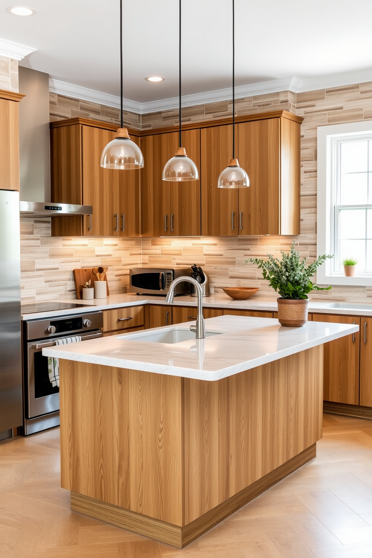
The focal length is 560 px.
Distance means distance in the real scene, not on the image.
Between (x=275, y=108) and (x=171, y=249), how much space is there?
179cm

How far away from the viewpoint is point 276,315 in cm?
475

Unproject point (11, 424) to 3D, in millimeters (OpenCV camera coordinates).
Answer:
(-1268, 1054, 4078)

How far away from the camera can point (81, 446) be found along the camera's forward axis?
9.38 ft

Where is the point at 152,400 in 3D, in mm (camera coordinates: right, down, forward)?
(-155, 562, 2598)

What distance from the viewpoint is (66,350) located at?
269 cm

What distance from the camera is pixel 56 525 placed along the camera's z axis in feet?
9.29

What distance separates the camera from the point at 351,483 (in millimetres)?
3289

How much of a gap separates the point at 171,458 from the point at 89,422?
0.52m

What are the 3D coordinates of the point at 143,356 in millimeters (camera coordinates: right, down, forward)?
(-191, 348, 2541)

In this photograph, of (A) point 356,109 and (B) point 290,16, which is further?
(A) point 356,109

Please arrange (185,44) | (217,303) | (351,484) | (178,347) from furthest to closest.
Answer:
1. (217,303)
2. (185,44)
3. (351,484)
4. (178,347)

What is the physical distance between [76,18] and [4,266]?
174 centimetres

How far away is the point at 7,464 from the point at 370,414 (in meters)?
2.76

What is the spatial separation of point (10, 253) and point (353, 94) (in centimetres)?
319

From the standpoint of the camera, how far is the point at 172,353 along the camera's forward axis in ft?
8.61

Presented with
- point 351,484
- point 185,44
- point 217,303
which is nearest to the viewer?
point 351,484

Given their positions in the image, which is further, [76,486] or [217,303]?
[217,303]

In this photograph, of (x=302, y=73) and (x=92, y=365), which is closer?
(x=92, y=365)

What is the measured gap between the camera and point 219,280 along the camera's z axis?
5.68 metres

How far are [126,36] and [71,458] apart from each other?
114 inches

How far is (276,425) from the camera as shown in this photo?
3174 millimetres

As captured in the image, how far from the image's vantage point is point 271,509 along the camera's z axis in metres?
2.97
